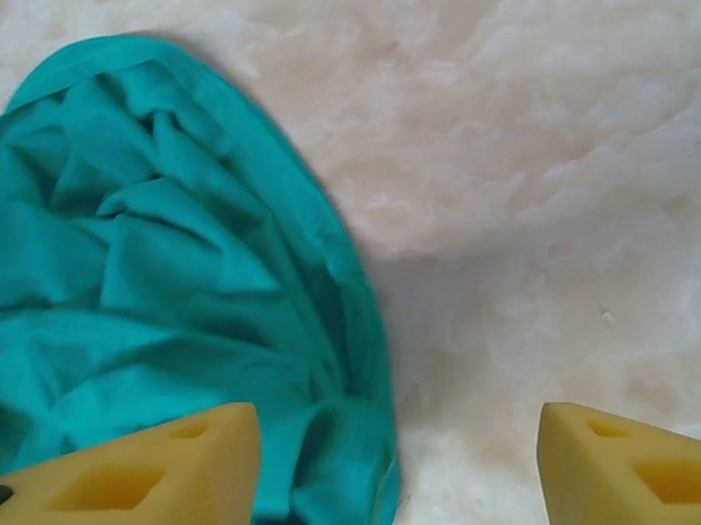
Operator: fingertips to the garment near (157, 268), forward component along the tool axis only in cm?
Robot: 14.7 centimetres
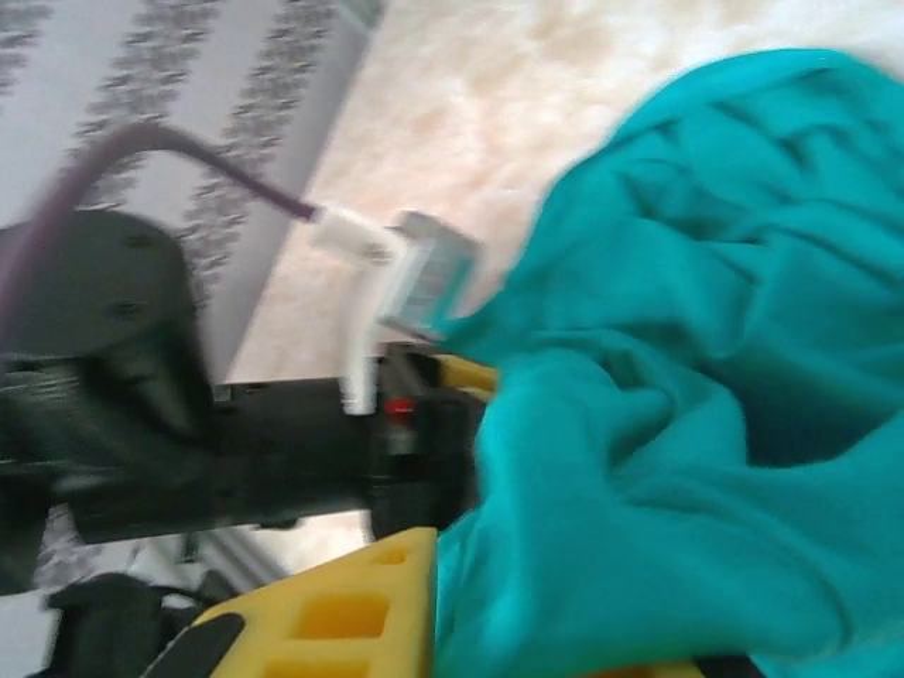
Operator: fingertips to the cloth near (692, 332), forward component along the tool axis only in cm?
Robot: 13.5 centimetres
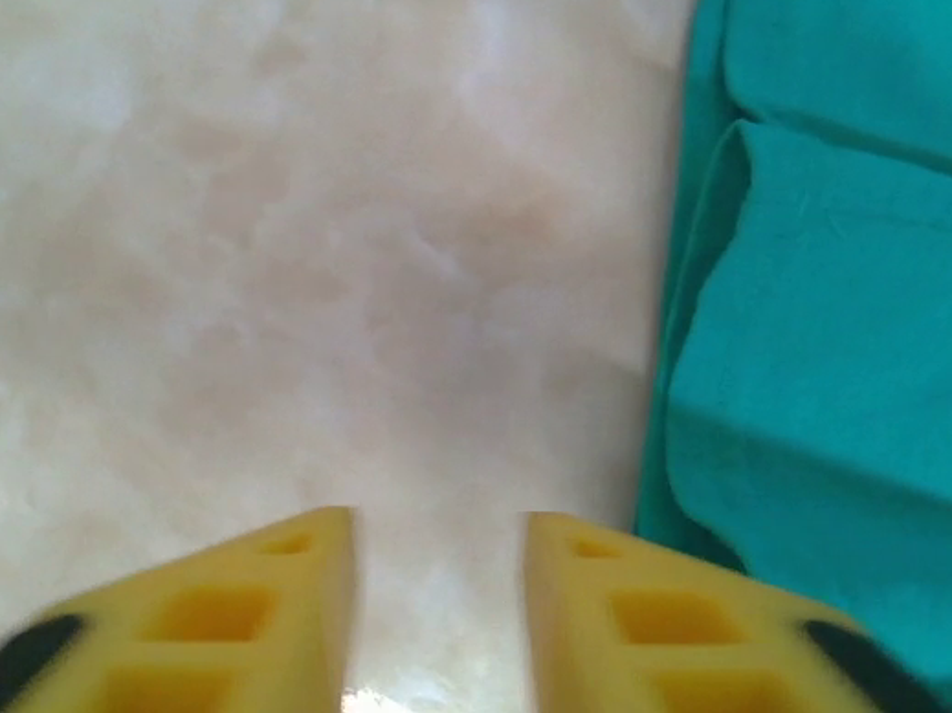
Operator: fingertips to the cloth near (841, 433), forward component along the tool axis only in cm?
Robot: 5.5 centimetres
